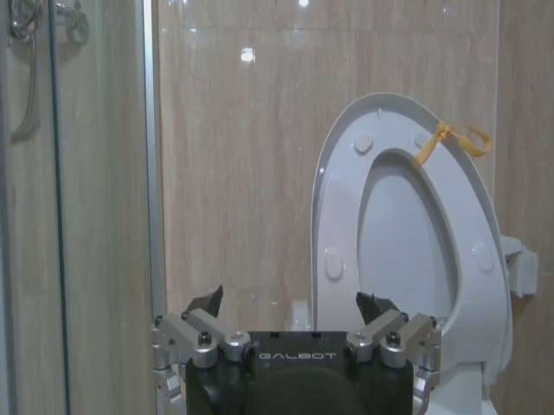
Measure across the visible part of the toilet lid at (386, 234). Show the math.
Physical span: about 36.9 cm
Endpoints: (312, 234), (499, 234)
Span in pixels = 499 - 312 = 187 px
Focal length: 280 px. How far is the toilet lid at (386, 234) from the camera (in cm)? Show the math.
Depth = focal length * physical span / span in pixels = 280 * 36.9 / 187 = 55.3 cm
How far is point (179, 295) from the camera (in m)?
0.871
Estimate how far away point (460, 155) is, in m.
0.590
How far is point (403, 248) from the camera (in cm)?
60.7
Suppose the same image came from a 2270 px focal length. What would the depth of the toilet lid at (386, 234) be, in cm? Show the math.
Depth = focal length * physical span / span in pixels = 2270 * 36.9 / 187 = 447.9 cm
